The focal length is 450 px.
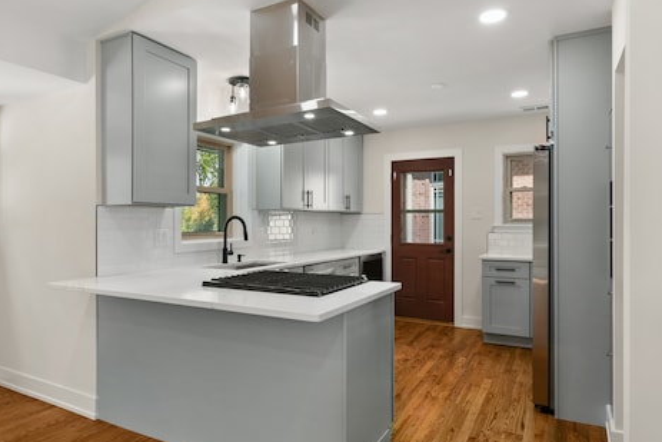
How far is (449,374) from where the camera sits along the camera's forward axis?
3.55 meters

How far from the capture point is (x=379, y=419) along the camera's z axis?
2269 millimetres

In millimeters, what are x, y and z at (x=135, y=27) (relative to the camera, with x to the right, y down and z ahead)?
(-1162, -1143, 2668)

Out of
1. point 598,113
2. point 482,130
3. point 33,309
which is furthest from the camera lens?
point 482,130

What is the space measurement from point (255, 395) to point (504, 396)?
1864mm

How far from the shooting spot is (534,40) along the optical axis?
2824 millimetres

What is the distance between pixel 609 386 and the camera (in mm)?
2605

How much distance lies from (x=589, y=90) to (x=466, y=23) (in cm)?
82

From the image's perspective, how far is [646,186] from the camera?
141cm

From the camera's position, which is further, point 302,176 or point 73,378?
point 302,176

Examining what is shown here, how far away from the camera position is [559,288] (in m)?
2.70

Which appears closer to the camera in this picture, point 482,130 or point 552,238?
point 552,238

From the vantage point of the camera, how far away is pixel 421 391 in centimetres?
318

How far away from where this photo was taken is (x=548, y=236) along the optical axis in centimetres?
275

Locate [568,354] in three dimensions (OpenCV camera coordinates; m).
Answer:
(1.44, 0.81, 2.69)

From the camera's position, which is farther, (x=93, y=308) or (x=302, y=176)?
(x=302, y=176)

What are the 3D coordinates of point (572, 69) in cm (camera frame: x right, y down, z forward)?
(144, -90, 269)

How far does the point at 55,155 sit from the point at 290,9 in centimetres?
189

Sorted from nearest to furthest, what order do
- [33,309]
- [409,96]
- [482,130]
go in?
[33,309] → [409,96] → [482,130]

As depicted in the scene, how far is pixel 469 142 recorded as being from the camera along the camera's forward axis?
17.0ft

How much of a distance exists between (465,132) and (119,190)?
388cm

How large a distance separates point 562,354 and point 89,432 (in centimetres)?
285

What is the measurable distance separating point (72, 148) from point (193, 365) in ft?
5.43
